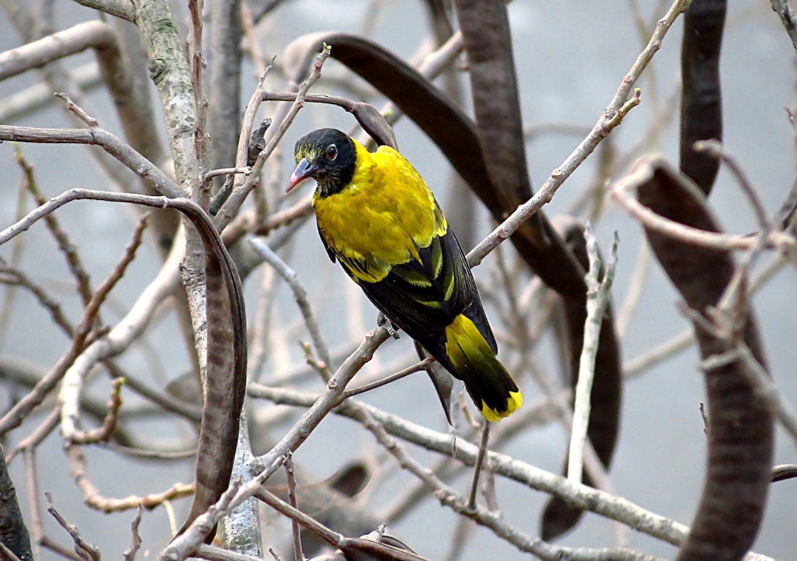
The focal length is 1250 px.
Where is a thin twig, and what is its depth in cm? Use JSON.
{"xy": [589, 346], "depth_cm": 83.0}
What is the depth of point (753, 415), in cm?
62.9
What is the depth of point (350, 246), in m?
0.986
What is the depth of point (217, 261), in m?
0.645
